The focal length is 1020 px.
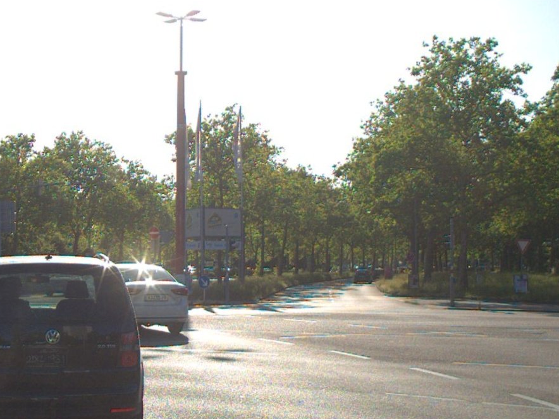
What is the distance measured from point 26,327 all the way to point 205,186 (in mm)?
55561

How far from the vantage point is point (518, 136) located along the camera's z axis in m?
56.8

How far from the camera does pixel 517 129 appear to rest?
56911mm

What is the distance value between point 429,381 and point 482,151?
4571 cm

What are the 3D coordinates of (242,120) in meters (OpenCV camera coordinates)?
(-2.28, -5.14, 62.40)

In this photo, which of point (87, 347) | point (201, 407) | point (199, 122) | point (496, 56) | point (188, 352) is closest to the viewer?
point (87, 347)

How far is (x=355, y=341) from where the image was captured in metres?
20.2

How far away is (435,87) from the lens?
59591 millimetres

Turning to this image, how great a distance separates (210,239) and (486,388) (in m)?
42.8

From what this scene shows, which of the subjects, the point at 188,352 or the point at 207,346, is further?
the point at 207,346

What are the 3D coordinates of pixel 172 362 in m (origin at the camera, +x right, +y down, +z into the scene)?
(-1.69, 2.30, 15.99)

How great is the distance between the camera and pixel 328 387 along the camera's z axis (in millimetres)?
12912

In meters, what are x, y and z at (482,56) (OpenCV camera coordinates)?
(11.18, -8.05, 58.75)

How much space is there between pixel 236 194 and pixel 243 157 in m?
4.81

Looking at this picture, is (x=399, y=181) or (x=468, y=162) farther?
(x=399, y=181)

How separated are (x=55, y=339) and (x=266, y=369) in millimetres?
7333

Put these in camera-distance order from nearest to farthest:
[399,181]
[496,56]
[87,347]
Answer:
1. [87,347]
2. [496,56]
3. [399,181]

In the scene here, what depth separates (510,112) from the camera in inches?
2255

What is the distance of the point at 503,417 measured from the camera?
10.8 meters

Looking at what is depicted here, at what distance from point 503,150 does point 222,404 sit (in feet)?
158

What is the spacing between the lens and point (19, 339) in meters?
8.00

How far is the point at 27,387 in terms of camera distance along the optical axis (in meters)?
7.97

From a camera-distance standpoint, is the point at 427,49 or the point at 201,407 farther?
the point at 427,49
